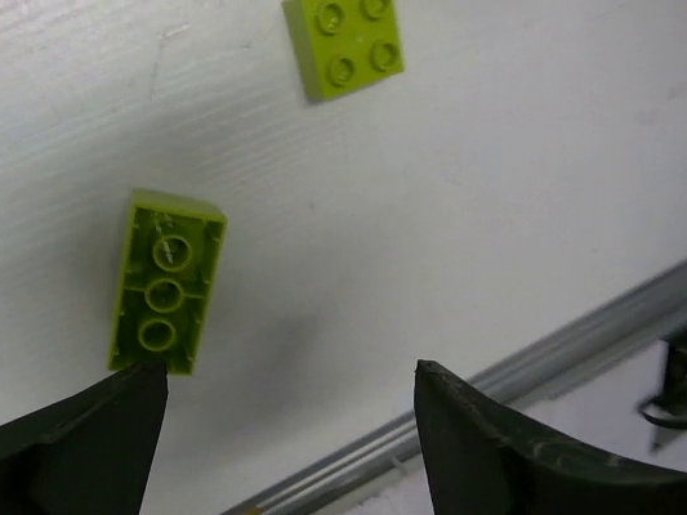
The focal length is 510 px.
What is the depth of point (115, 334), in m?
0.179
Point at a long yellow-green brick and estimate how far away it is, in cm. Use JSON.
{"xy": [165, 281], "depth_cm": 17.7}
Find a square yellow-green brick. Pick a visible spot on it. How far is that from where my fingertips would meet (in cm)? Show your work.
Where the fingertips would meet: at (287, 370), depth ≈ 14.9 cm
Square yellow-green brick: at (343, 46), depth ≈ 16.5 cm
Ahead = object depth - fingertip depth = 16.5 - 14.9 = 1.6 cm
Right of the fingertips ≈ 1.8 cm
Down from the fingertips ≈ -10.5 cm
Total distance = sqrt(ahead^2 + right^2 + down^2) = sqrt(1.6^2 + 1.8^2 + (-10.5)^2) = 10.8 cm
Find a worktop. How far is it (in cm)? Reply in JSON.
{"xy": [522, 193], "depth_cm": 23.9}
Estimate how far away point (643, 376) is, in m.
0.334
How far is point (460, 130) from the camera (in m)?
0.214
